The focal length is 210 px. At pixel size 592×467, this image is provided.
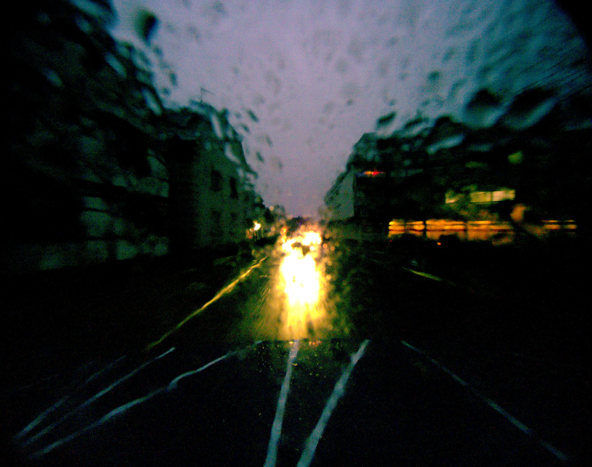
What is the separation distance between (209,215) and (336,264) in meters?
7.61

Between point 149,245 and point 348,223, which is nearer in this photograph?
point 149,245

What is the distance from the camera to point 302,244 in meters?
18.7

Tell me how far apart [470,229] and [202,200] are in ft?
85.5

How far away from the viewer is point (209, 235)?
1167 cm

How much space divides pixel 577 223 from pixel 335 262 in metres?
23.8

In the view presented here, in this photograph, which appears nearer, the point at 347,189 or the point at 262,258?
the point at 262,258

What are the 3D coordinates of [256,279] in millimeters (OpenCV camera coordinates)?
(-1567, 1712, 8092)

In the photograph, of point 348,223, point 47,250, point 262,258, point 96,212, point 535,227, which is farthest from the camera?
point 348,223

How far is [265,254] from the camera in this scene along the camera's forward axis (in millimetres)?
17415

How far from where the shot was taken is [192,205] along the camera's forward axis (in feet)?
33.3

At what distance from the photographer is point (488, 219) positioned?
853 inches

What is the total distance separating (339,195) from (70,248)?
32.2m

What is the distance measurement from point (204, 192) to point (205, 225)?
5.89 feet

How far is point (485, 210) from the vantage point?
847 inches

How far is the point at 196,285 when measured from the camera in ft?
22.8

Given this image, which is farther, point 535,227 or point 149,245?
point 535,227

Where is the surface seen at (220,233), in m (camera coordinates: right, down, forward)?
(-4.85, -0.17, 13.08)

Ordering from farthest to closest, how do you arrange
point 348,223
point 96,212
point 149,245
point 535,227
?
point 348,223, point 535,227, point 149,245, point 96,212

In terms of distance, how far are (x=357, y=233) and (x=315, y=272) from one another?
18.7 m

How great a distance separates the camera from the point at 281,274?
8.91m

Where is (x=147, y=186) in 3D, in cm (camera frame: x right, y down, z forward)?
(-556, -182, 770)

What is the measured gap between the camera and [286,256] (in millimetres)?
16344
